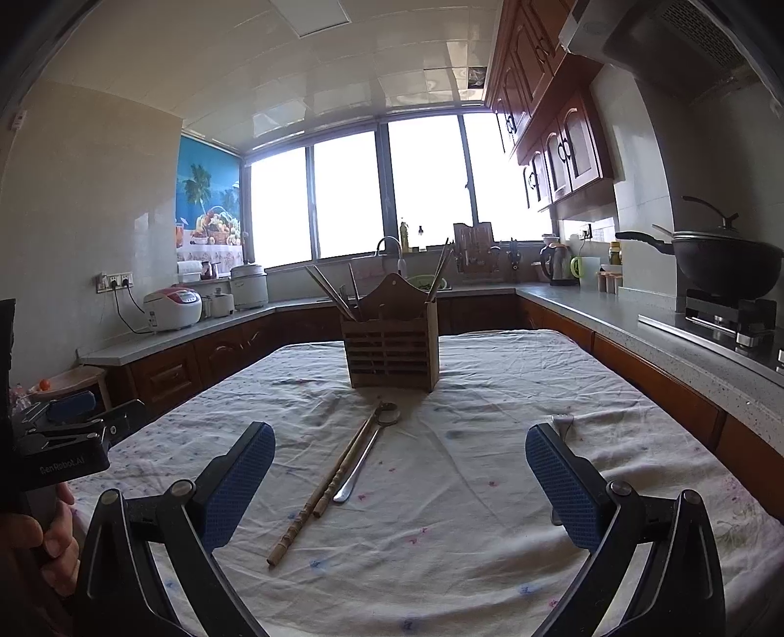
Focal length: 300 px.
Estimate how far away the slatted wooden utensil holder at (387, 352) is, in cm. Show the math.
Physical size ≈ 18.9 cm
Edges: (387, 276), (391, 386)
Size in the image = √((391 − 387)² + (386 − 276)²) = 110 px
Distance = focal length × physical size ÷ size in the image = 300 × 18.9 ÷ 110 = 51.5 cm
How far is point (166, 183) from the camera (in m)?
1.33
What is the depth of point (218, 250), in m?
2.09
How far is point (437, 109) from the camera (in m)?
1.97
